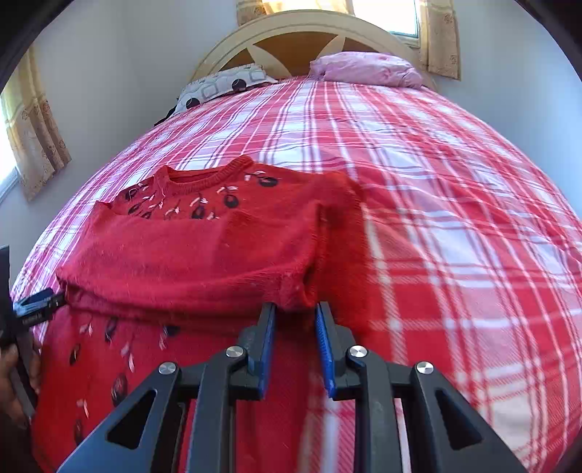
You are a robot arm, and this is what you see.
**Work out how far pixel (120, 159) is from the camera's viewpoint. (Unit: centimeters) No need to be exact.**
approx. 57 centimeters

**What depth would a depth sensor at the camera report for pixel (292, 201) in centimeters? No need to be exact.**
approx. 21 centimeters

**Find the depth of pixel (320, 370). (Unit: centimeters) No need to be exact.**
approx. 11 centimeters

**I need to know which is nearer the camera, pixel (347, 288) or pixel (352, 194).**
pixel (347, 288)

